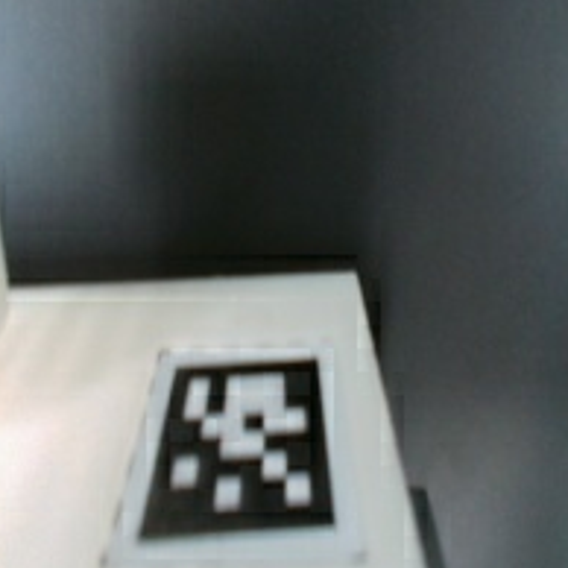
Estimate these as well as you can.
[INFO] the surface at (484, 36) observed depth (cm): 7.9
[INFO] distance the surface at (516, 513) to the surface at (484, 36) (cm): 5.6
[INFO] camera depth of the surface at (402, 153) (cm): 8.3
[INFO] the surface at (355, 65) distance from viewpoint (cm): 8.0
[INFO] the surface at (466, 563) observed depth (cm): 9.8
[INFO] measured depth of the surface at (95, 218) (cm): 8.5
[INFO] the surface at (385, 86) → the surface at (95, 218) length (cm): 5.4
